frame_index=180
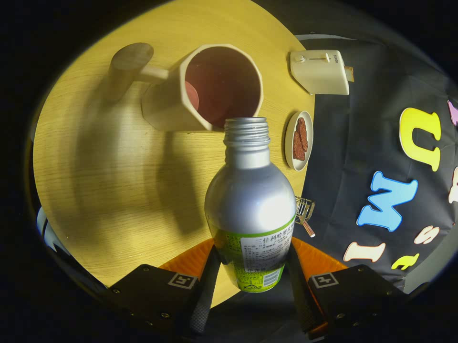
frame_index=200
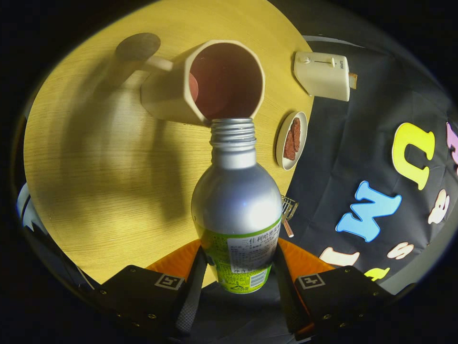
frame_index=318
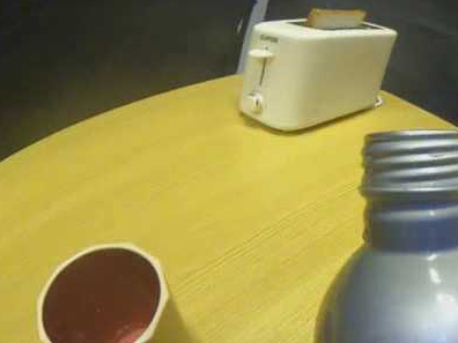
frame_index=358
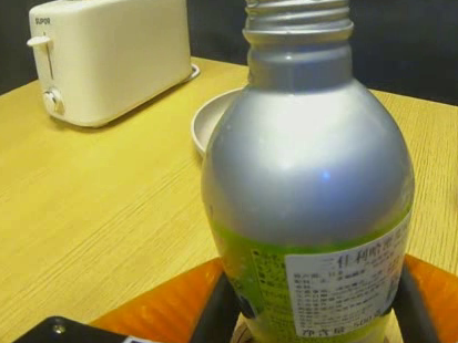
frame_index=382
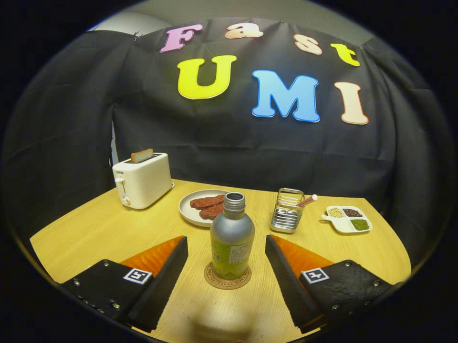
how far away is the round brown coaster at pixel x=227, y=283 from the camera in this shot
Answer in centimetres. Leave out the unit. 21
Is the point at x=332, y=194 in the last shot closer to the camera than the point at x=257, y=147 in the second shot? No
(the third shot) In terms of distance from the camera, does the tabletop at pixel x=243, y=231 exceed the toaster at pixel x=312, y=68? No
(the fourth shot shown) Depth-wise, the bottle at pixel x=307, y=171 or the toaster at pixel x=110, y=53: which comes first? bottle
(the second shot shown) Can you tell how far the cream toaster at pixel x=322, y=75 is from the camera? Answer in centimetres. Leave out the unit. 28
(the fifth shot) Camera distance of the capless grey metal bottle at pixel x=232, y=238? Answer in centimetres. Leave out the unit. 17
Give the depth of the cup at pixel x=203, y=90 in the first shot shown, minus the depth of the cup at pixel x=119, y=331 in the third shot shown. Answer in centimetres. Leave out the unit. -9
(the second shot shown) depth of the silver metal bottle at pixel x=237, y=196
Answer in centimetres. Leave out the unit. 8
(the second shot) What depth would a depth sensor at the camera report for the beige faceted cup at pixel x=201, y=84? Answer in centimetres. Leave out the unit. 17
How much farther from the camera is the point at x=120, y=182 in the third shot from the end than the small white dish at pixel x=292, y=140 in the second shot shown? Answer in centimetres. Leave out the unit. 8
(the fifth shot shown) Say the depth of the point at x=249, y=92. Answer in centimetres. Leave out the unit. 64
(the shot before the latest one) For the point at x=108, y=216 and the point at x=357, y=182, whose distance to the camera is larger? point at x=108, y=216
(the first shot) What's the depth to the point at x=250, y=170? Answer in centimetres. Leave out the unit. 9
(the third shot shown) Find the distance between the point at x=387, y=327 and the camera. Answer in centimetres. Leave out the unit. 7
